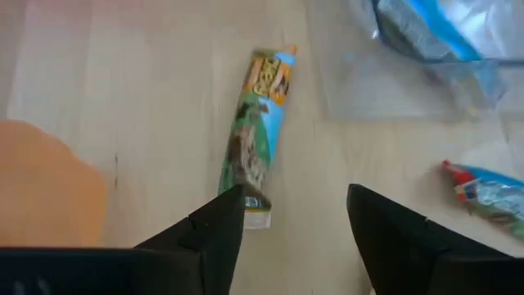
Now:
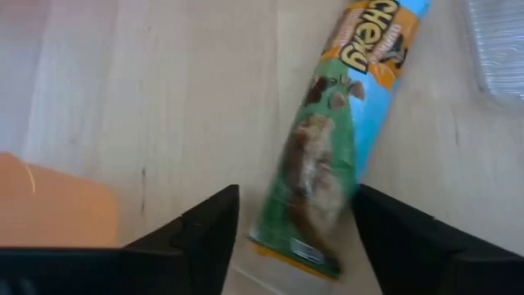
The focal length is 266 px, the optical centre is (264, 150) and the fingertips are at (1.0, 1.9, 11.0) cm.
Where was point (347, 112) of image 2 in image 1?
[261, 122]
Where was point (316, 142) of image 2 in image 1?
[246, 140]
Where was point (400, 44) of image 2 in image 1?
[284, 81]
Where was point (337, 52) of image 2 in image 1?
[251, 87]
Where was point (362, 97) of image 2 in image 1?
[267, 112]
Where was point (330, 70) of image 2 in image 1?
[248, 98]
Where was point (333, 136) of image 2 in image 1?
[255, 135]
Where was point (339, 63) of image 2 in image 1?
[253, 94]
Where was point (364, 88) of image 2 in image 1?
[268, 107]
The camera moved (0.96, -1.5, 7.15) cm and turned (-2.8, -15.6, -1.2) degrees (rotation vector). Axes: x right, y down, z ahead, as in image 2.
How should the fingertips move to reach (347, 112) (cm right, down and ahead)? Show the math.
Match in image 1: (261, 122)
Lens distortion: small, but there's too little parallax to triangulate reliably
Depth by eye ≈ 9.6 cm
Right of the camera = (x − centre x) × depth ÷ focal length = (347 − 264) × 9.6 ÷ 266 = 3.0 cm
Down from the camera = (y − centre y) × depth ÷ focal length = (112 − 150) × 9.6 ÷ 266 = -1.4 cm
From the fingertips = (right, down, depth) − fingertips = (3.0, -1.4, 9.6) − (1.0, 1.9, 11.0) = (2.0, -3.3, -1.4) cm
If I closed now, would that point be between the fingertips? no
